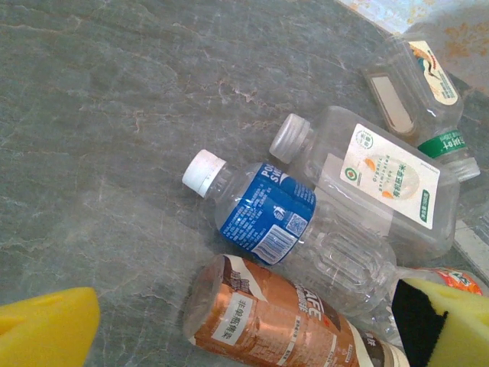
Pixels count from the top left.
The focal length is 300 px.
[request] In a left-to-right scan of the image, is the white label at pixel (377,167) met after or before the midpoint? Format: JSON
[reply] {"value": "after"}
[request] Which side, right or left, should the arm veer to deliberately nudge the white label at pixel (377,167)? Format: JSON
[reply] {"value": "right"}
